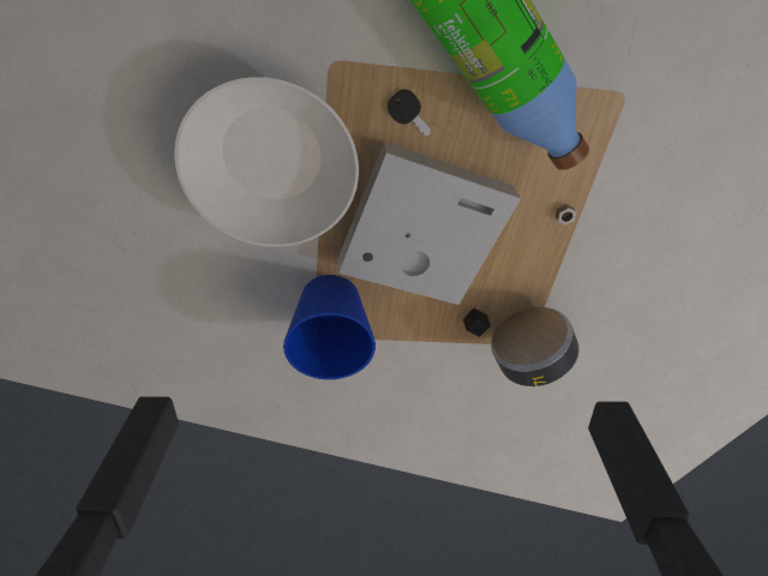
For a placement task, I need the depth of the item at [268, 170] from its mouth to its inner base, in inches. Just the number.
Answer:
1.1
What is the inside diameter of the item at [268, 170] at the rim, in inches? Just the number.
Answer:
5.5
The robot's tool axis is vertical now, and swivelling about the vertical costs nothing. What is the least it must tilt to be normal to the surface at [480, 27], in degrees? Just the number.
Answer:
11
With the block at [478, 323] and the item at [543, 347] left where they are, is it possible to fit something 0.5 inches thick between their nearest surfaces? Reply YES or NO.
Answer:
NO
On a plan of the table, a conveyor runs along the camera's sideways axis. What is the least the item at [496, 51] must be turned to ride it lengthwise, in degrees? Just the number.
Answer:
50
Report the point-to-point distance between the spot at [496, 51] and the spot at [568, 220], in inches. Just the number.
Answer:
8.1
